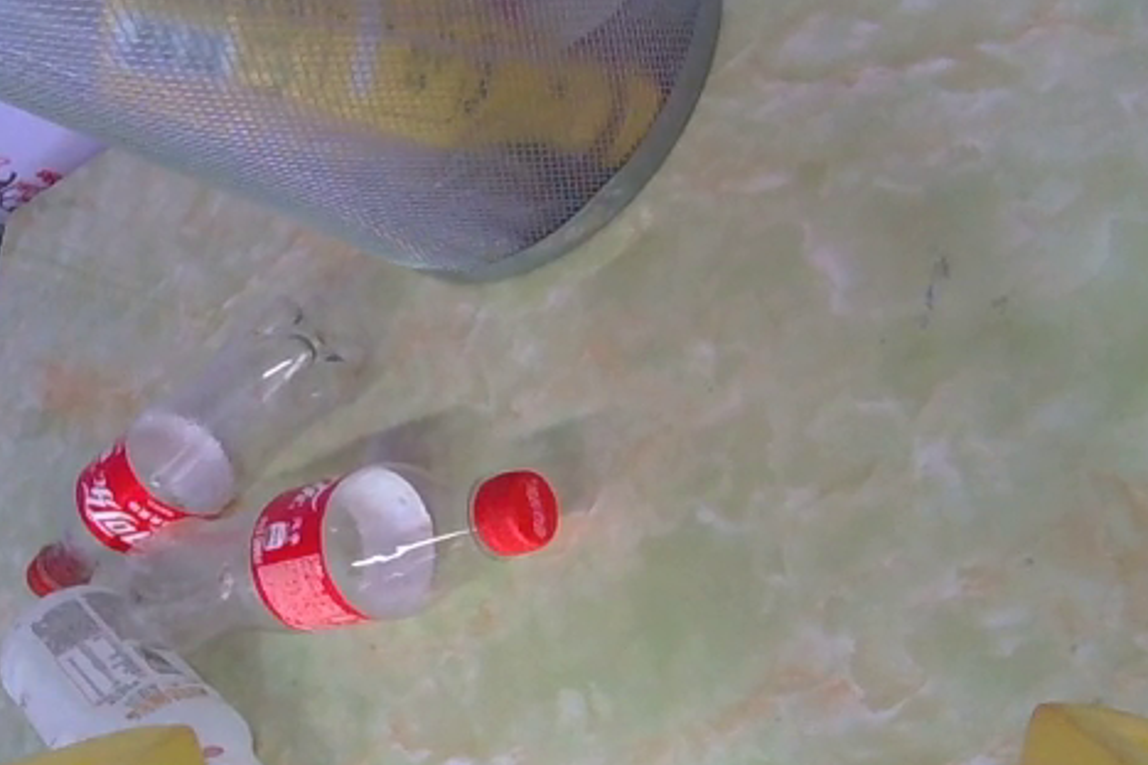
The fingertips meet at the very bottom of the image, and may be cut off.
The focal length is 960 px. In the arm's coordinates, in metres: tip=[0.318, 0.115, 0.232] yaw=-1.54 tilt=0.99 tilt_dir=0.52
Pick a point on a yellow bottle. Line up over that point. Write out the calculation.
Yellow bottle: pixel (379, 52)
Spot straight below the gripper: (1083, 763)
Gap right in the picture: about -0.131 m
Gap up in the picture: about 0.206 m
Picture right, in the arm's axes = (cos(yaw), sin(yaw)) = (cos(-1.54), sin(-1.54)) = (0.031, -1.000)
Picture up, in the arm's axes = (-sin(yaw), cos(yaw)) = (1.000, 0.031)
Move = gap right * picture right + gap up * picture up = -0.131 * (0.031, -1.000) + 0.206 * (1.000, 0.031) = (0.202, 0.137) m
New position = tip + move = (0.318, 0.115) + (0.202, 0.137) = (0.520, 0.252) m
Distance to move = sqrt(0.202^2 + 0.137^2) = 0.244 m
Already lined up (within 0.02 m)? 0.244 >= 0.02, so no
